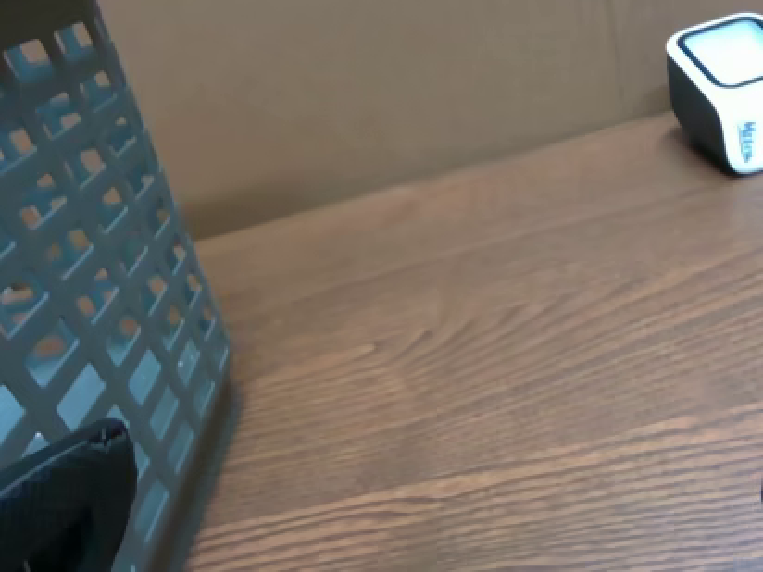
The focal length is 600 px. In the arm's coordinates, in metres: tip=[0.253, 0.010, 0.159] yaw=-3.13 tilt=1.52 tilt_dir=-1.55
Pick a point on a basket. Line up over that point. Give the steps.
Basket: pixel (32, 313)
Where the gripper would land: below the picture
Error right in the picture ≈ -0.154 m
Error up in the picture ≈ 0.108 m
Picture right, in the arm's axes = (cos(yaw), sin(yaw)) = (cos(-3.13), sin(-3.13)) = (-1.000, -0.012)
Picture up, in the arm's axes = (-sin(yaw), cos(yaw)) = (0.012, -1.000)
Move = error right × picture right + error up × picture up = -0.154 × (-1.000, -0.012) + 0.108 × (0.012, -1.000) = (0.155, -0.106) m
Target = tip + move = (0.253, 0.010) + (0.155, -0.106) = (0.408, -0.096) m
Distance to move = √(0.155² + (-0.106)²) = 0.188 m
Lined up already (within 0.02 m)? 0.188 ≥ 0.02, so no
